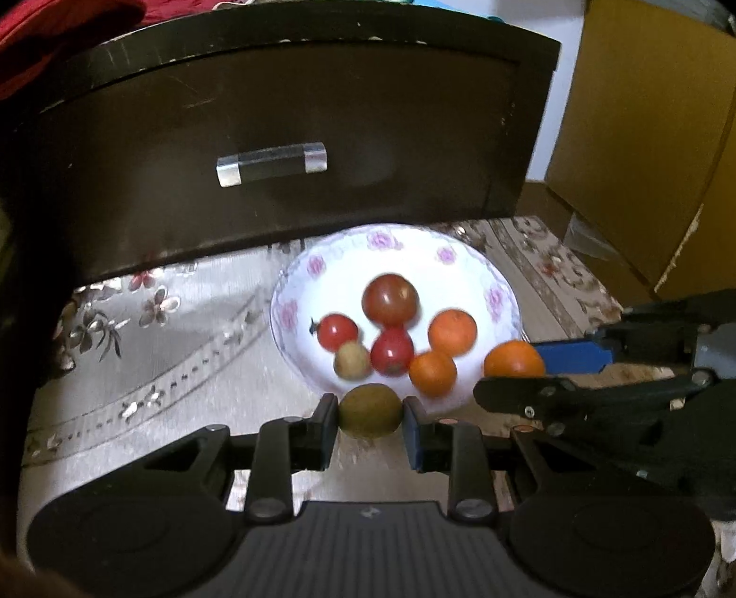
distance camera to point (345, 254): 30.6 centimetres
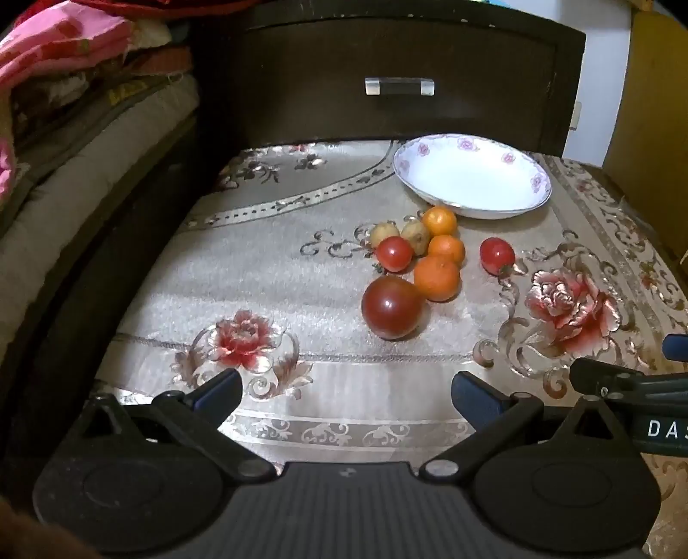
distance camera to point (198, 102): 37.9 centimetres
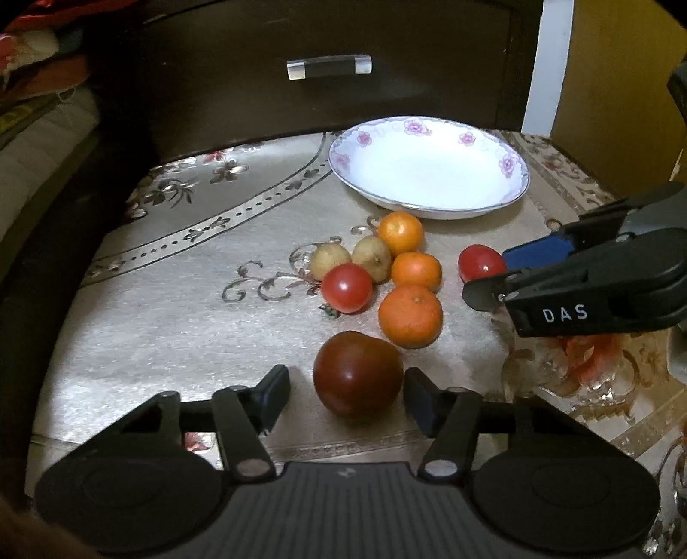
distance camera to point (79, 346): 17.8 centimetres
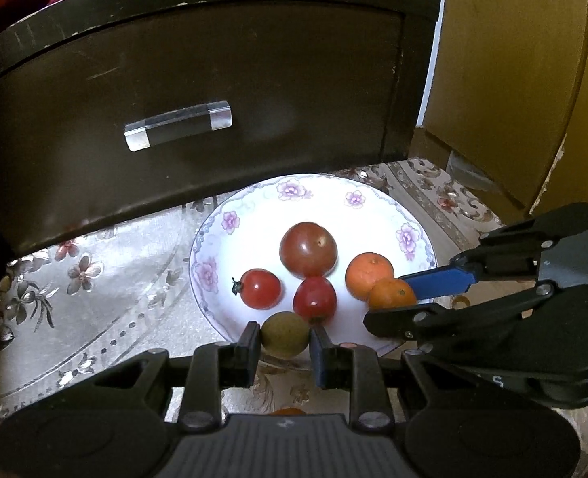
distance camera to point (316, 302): 19.0 centimetres
